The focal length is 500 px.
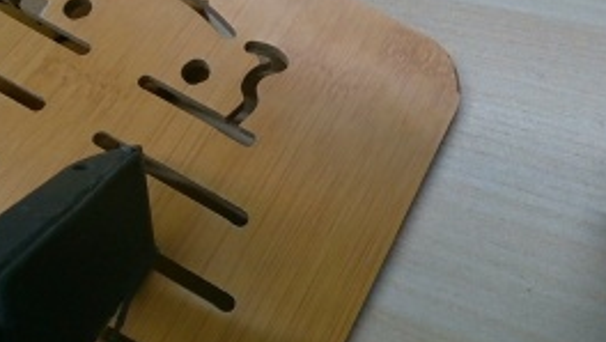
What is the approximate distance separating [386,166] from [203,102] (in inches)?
1.47

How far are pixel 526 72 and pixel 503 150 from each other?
22mm

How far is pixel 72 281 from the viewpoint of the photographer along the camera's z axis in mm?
66

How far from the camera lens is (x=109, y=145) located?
9.7 cm

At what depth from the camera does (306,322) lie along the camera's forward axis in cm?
8.7

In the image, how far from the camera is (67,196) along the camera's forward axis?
68 mm

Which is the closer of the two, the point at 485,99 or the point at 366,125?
the point at 366,125

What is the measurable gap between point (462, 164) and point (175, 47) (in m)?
0.066

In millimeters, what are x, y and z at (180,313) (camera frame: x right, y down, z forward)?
(-20, 23, 87)

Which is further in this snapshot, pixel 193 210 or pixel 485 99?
pixel 485 99

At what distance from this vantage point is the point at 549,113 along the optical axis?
0.109 meters

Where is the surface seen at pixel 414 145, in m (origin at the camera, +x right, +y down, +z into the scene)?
(0.024, -0.006, 0.108)

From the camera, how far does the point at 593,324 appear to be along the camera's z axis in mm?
91

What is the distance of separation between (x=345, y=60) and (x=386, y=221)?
33mm

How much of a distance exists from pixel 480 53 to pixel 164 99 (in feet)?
0.250

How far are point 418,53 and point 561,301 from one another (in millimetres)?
56

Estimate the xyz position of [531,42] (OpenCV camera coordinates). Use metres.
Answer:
(0.057, -0.032, 0.118)

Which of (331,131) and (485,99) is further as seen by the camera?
(485,99)

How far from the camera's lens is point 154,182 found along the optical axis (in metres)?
0.094

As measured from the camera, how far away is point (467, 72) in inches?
4.69

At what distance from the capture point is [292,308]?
88mm
